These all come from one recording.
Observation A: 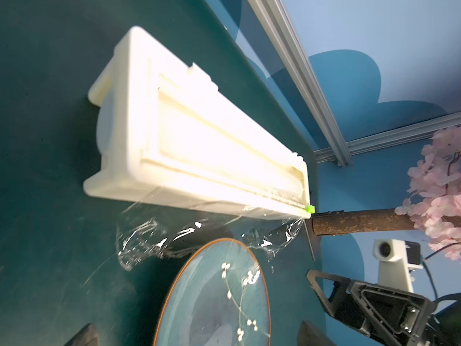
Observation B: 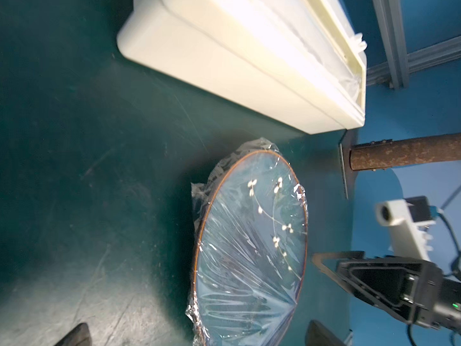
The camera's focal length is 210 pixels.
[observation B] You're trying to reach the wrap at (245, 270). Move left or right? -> Right, judging by the image.
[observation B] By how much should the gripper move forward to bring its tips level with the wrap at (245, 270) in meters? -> 0.101 meters more.
